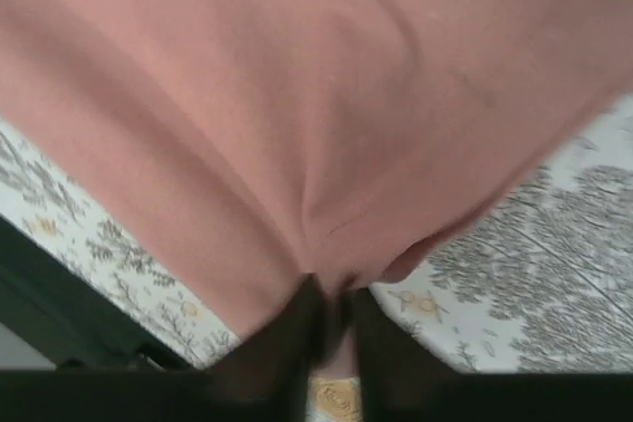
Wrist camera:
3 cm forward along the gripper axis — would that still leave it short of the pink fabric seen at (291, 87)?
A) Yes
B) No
A)
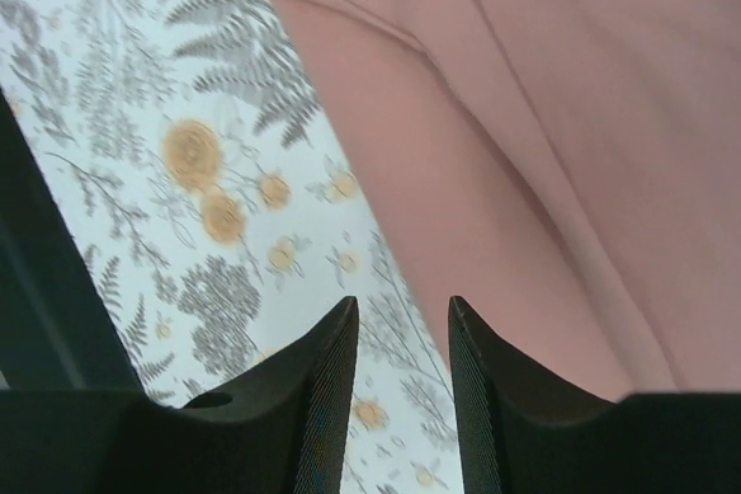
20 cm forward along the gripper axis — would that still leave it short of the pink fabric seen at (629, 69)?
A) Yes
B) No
B)
